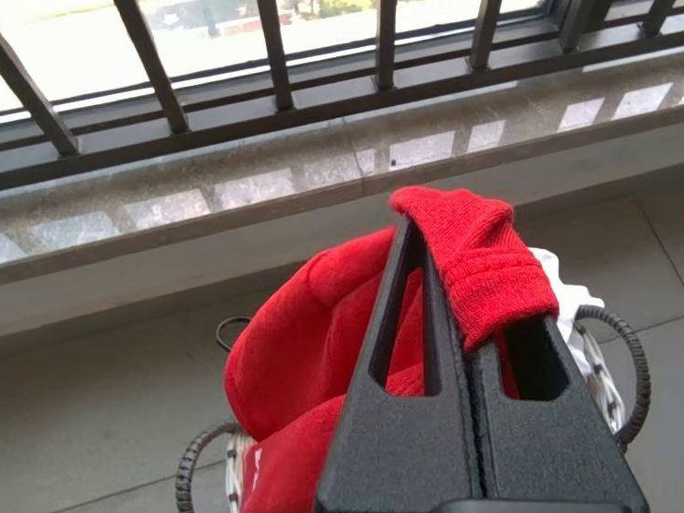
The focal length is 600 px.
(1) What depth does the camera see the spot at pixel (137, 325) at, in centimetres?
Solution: 98.7 cm
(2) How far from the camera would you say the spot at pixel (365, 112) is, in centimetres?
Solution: 77.2 cm
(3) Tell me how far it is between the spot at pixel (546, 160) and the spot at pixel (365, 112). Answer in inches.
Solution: 11.4 in
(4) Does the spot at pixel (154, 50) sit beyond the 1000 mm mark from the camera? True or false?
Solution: false
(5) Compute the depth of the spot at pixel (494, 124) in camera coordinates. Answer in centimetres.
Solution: 79.9 cm
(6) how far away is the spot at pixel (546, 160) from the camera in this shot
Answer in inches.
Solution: 33.9 in
